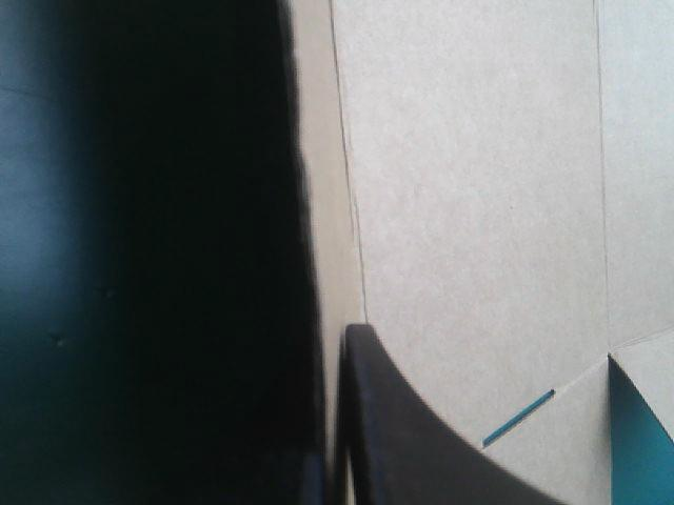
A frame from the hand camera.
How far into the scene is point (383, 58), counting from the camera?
The camera sees point (383, 58) at a depth of 17.0 centimetres.

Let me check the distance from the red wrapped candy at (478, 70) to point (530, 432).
I don't see a red wrapped candy.

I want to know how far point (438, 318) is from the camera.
In this image, the depth of point (438, 318) is roughly 19.4 centimetres.

